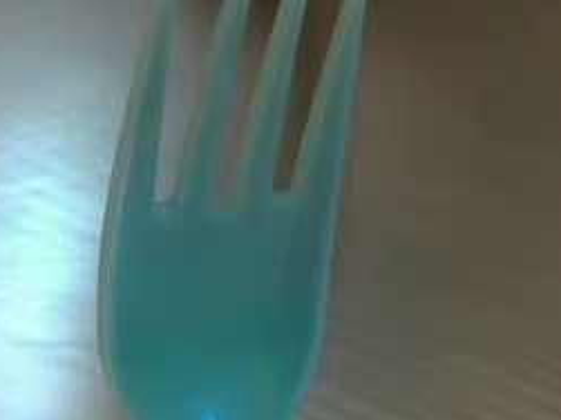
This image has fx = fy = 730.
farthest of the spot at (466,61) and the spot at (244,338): spot at (466,61)
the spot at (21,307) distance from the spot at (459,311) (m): 0.129
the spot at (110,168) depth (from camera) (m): 0.190
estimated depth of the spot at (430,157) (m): 0.202
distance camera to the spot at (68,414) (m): 0.219
